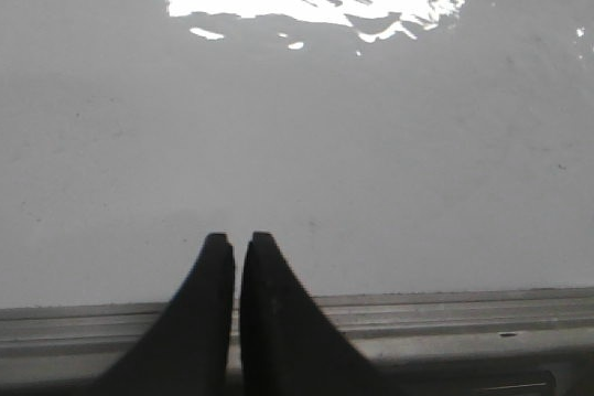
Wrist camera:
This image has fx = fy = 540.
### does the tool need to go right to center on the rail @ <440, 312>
yes

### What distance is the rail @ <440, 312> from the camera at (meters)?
0.163 meters

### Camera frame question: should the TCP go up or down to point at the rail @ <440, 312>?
down

